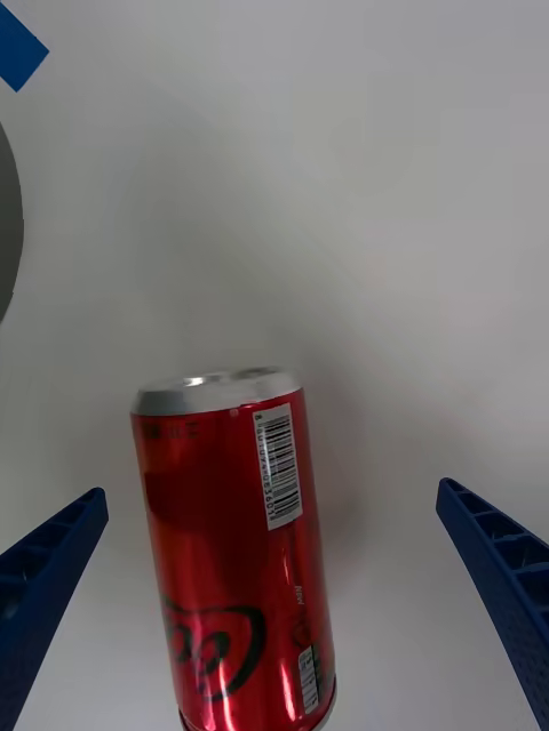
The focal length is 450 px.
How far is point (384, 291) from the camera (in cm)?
15.8
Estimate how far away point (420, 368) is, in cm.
15.9
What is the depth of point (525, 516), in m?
0.161
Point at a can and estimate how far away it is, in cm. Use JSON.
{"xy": [229, 488], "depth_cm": 11.5}
